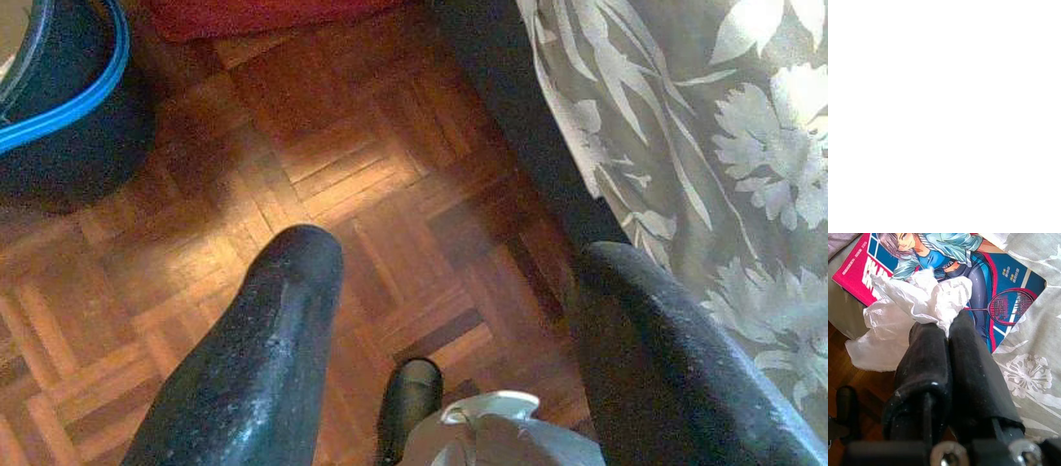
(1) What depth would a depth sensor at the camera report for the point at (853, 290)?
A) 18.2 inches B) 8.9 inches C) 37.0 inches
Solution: B
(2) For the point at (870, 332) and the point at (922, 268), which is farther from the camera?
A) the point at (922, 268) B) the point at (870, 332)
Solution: A
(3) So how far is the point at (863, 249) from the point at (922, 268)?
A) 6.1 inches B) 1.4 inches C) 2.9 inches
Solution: C
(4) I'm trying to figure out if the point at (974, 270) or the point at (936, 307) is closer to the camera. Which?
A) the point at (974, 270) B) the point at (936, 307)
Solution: B
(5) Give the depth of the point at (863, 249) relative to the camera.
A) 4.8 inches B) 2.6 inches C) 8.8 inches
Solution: C
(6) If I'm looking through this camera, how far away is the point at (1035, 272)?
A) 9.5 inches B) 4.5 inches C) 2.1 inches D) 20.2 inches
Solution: A
